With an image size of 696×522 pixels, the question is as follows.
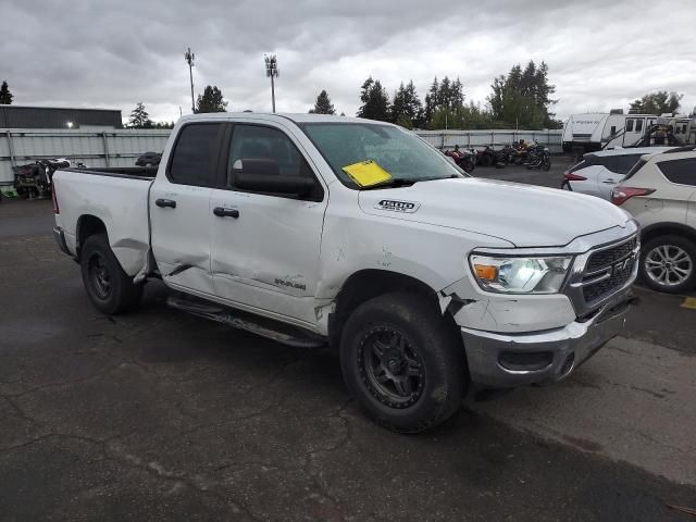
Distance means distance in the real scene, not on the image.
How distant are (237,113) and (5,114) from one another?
37.8 m

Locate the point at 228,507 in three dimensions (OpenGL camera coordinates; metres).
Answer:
(-0.58, -1.20, -2.75)

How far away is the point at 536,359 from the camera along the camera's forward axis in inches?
115

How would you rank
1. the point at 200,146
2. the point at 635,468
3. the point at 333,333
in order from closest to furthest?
the point at 635,468 < the point at 333,333 < the point at 200,146

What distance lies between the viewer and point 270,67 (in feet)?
156

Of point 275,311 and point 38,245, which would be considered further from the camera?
point 38,245

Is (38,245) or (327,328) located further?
(38,245)

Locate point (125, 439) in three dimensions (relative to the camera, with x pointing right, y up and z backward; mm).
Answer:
(-1322, -1063, -3369)

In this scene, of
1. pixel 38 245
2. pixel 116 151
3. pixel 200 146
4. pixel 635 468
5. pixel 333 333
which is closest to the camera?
pixel 635 468

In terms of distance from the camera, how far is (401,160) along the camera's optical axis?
13.7 ft

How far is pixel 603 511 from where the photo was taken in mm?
2705

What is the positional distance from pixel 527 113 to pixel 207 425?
3002 inches

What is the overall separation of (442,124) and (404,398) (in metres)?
66.3

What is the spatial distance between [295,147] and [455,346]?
68.0 inches

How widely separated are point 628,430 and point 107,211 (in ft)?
15.2

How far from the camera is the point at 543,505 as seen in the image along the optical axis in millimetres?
2766

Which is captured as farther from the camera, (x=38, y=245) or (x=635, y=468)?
(x=38, y=245)

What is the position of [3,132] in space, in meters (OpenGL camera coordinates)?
(-11.19, 4.19, -18.44)

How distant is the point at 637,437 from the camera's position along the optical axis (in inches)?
133

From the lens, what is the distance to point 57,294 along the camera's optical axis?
6.63m

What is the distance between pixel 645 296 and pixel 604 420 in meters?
3.44

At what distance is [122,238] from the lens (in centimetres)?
519

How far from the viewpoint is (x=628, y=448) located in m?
3.26
